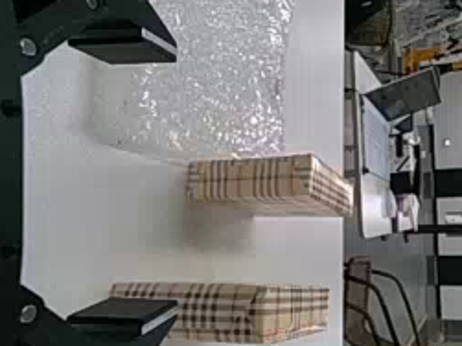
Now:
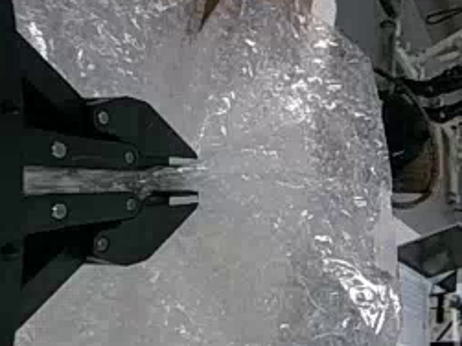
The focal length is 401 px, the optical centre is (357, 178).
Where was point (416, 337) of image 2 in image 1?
[383, 168]
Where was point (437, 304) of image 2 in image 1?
[395, 142]
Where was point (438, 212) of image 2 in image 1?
hidden
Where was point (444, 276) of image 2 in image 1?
[401, 120]
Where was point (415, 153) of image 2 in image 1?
[380, 5]
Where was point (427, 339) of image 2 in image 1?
[389, 170]
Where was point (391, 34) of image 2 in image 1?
out of view
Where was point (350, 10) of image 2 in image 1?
out of view
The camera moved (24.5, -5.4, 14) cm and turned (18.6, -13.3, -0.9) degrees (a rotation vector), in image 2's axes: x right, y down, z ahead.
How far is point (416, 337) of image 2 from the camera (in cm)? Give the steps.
In image 1: (383, 168)
Lens distortion: small
With the camera's turn undone = (383, 168) rotated by (-18.6, 13.3, 0.9) degrees = (483, 306)
Parallax in x = 483 - 416 = 67 px
Pixels from centre = 483 - 357 = 126 px
Depth = (focal length * move right - pixels from centre * move ahead) / parallax = (401 * 24.5 - 126 * 14) / 67 = (9824.5 - 1764) / 67 = 8060.5 / 67 = 120.3 cm
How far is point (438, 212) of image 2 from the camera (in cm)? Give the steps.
In image 1: hidden, so can't triangulate
Depth by eye ~ 426.9 cm
